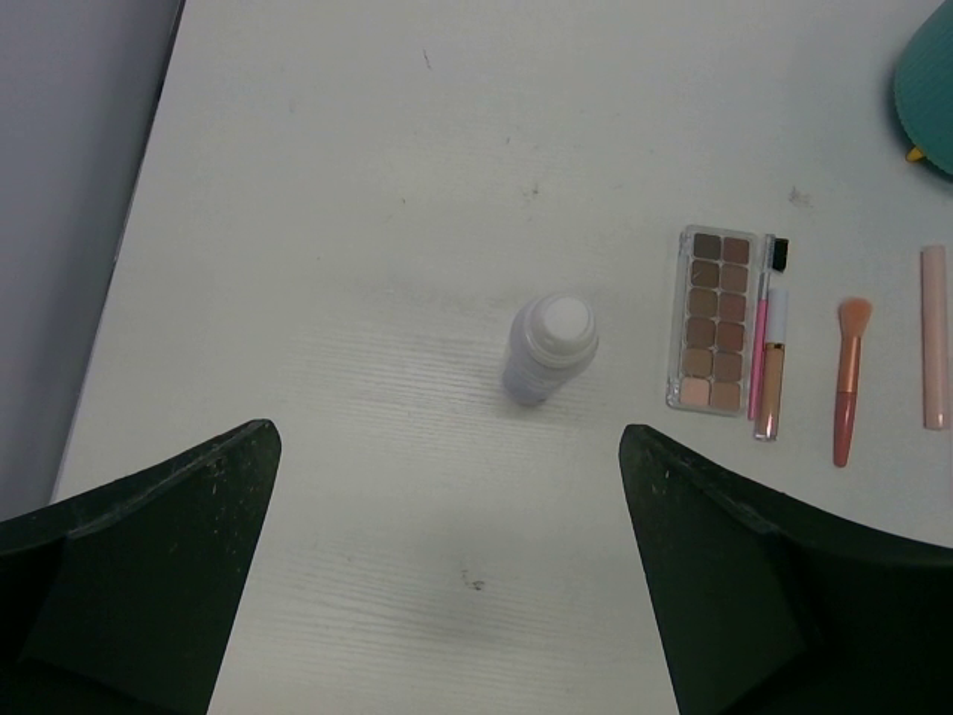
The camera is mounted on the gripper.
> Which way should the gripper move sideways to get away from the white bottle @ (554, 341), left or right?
Left
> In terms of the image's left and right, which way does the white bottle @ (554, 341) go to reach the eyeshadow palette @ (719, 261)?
Right
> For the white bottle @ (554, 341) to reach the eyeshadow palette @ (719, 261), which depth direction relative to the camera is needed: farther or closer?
Farther
